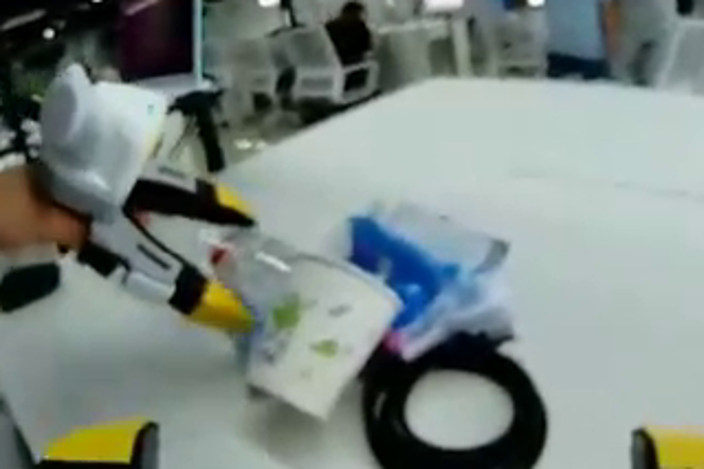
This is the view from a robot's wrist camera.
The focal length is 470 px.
Input: open gripper how much for the paper cup? Write numbers in words.
Output: sixty-one millimetres
